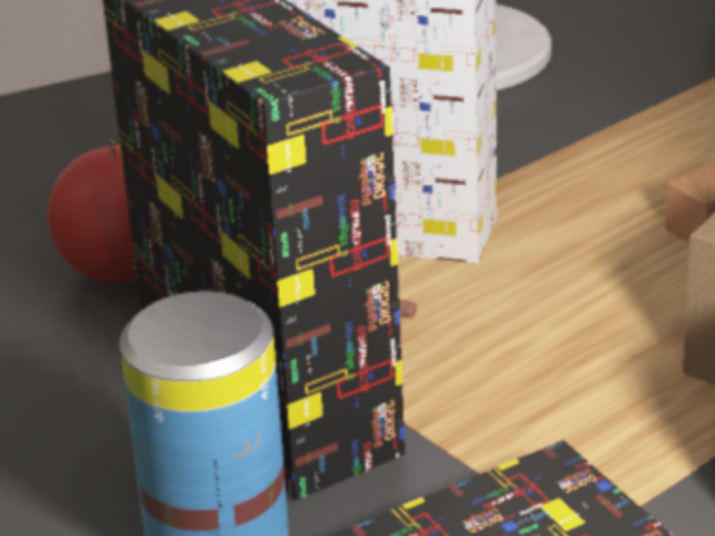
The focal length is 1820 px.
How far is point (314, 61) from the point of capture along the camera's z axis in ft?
2.619

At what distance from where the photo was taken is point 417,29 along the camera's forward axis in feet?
3.230

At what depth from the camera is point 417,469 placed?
896 millimetres

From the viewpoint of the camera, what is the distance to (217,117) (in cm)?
81.3

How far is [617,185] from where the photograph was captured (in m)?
1.125

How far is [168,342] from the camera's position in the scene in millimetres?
781

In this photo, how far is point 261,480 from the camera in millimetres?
806

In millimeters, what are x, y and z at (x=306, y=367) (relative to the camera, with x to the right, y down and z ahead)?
(-24, 46, 843)

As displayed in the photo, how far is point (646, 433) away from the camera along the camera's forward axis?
0.910 m

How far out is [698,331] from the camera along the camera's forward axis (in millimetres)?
931

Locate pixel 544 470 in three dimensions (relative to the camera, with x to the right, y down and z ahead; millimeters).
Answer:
(86, 93, 838)
